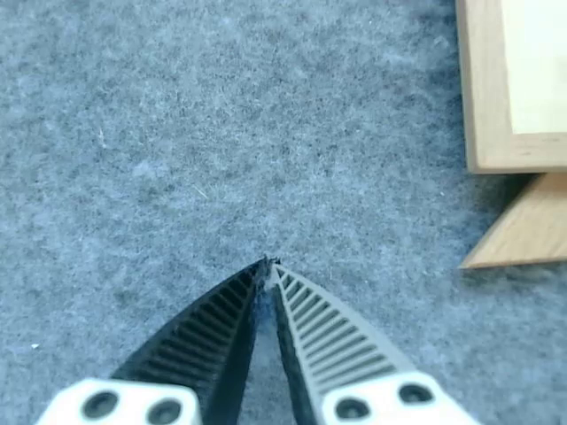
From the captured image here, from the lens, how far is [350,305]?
128mm

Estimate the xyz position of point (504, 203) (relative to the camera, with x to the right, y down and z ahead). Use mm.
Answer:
(68, -3, 124)

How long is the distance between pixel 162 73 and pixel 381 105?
0.076 meters

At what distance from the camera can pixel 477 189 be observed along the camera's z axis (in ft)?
0.413

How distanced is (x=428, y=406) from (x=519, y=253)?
0.065 m

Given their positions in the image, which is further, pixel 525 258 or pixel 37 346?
pixel 37 346

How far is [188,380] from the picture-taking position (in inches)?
3.20

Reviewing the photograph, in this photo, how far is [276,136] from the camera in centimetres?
13.6

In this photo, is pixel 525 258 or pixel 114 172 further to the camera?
pixel 114 172

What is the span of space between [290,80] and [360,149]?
33 mm

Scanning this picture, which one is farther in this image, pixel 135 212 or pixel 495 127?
pixel 135 212

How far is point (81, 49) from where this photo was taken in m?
0.146

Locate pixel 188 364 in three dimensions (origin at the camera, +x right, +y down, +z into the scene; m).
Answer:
(-0.020, 0.033, 0.086)

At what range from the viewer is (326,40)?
5.25 inches

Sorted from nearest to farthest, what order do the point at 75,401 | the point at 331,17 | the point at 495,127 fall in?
the point at 75,401
the point at 495,127
the point at 331,17

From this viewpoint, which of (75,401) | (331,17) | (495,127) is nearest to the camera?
(75,401)

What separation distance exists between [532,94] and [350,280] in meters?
0.077

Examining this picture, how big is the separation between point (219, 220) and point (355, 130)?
0.055 metres

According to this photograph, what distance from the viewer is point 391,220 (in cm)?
12.9

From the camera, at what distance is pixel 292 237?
0.133m

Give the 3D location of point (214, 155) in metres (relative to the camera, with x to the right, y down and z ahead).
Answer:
(-0.024, -0.020, 0.138)

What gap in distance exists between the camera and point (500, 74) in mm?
113

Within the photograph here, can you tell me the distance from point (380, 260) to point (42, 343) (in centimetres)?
12.1
